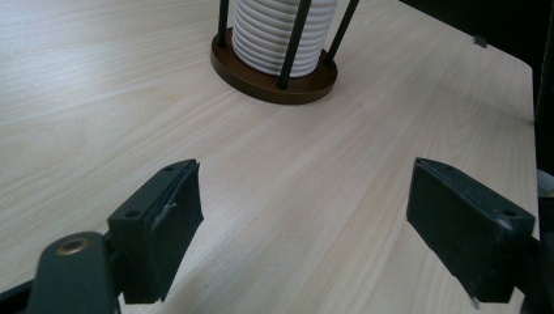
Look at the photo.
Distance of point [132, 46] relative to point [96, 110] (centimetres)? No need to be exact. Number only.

8

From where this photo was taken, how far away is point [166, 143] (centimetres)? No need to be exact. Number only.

16

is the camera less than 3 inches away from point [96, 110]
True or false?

false

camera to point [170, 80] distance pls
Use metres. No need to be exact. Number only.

0.20

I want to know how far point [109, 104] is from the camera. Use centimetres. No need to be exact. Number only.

17

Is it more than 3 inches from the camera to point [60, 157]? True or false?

true

